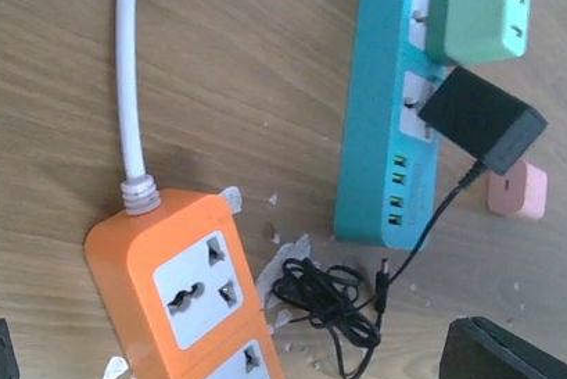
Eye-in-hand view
**Suppose the teal power strip at [390, 149] gets bumped rightward in the photo. Does that move it toward the centre?**
no

**A laser rangefinder at the camera fires one pulse that strikes both the green adapter at [477, 21] and the orange power strip at [168, 267]. Does the reflection off the green adapter at [477, 21] come back earlier?**
no

**A gripper heading camera-right to come level with the teal power strip at [390, 149] halts here. Which error is this, stopped short or overshot?**
stopped short

**In a copy of this image mirrored top-to-bottom, is the plug at [473, 111] to the right or left of the orange power strip at [168, 267]?**
right

**Which would a lidar pulse from the camera bounce back from sooner: the orange power strip at [168, 267] or the teal power strip at [390, 149]?**
the orange power strip

**Sorting detections by x ascending, would the plug at [473, 111] come after or before an object sitting exactly at the image centre?**
after

